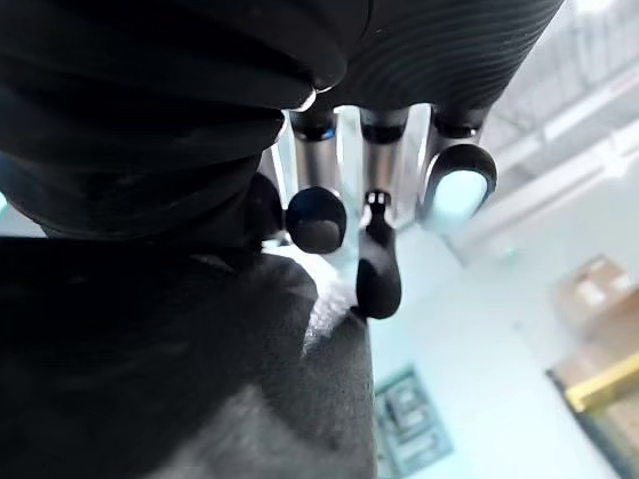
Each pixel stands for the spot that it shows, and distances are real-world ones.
The direct distance between the spot at (453, 4) and the spot at (217, 156) works out to 52 millimetres.
In camera coordinates, the spot at (305, 113) has a depth of 102 millimetres.
Depth comparison of the spot at (229, 253) and the spot at (248, 460): the farther is the spot at (229, 253).
Measured point to point, the spot at (305, 113) and the spot at (327, 200) are 28 millimetres apart.
The 3D distance between the spot at (92, 220) and the spot at (229, 253) comes to 37 millimetres.
Comparing how far the spot at (217, 156) and the spot at (327, 200) are from the camera, the nearer is the spot at (217, 156).
The distance from the camera to the spot at (92, 220) comes out to 66 millimetres.
Along the camera's viewing axis, the spot at (453, 4) is 64 millimetres out.
